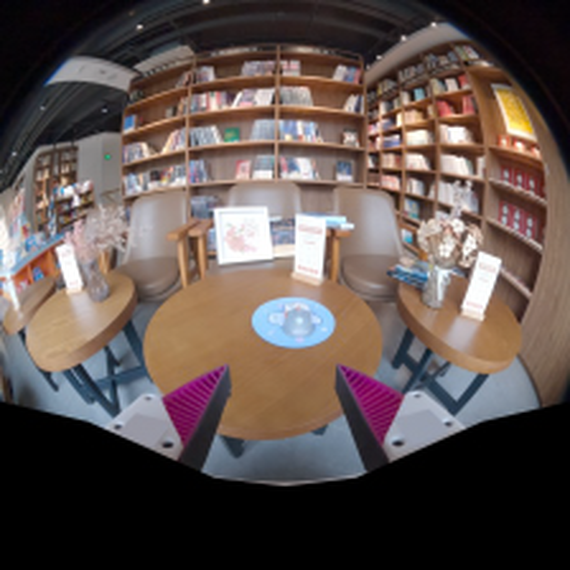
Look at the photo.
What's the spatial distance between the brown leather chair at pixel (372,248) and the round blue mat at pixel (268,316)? 99.5 centimeters
